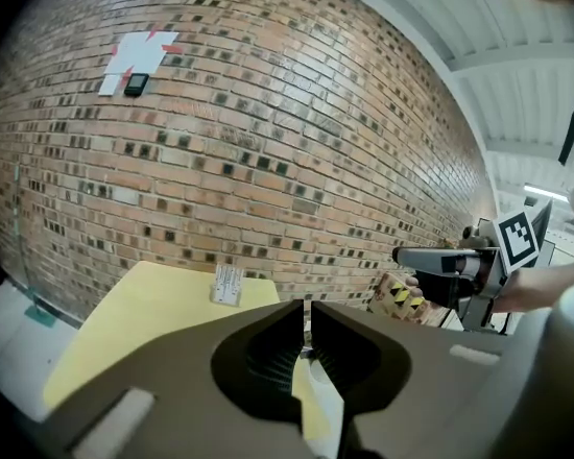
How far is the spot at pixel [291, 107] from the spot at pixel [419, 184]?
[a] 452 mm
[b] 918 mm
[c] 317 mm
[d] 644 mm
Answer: [b]
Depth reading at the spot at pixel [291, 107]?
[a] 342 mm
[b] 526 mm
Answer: [b]
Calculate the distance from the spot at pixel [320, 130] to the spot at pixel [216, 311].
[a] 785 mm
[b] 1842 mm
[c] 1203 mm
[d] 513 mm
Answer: [a]
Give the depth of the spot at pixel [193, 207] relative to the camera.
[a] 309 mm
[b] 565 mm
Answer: [b]
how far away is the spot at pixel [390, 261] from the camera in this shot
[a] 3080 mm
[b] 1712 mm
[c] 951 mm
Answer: [c]
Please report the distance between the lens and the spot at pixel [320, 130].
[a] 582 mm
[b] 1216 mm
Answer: [a]
